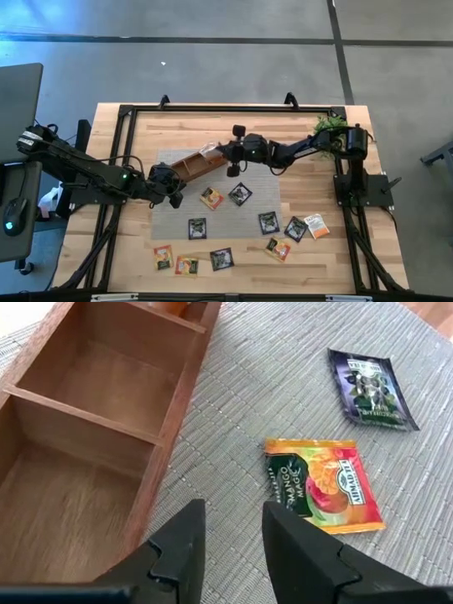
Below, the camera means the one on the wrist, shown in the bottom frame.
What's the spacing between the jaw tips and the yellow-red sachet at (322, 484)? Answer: 0.120 m
